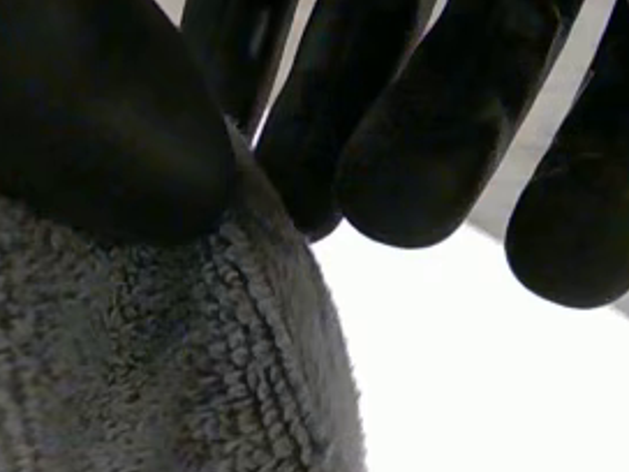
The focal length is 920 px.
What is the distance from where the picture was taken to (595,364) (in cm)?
49.6

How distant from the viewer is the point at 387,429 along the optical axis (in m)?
0.381

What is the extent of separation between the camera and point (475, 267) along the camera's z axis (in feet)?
1.807

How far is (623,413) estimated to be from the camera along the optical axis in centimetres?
46.0

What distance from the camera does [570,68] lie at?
55.7 cm

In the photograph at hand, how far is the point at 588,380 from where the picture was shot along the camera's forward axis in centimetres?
47.7

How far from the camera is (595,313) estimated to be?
0.554 meters
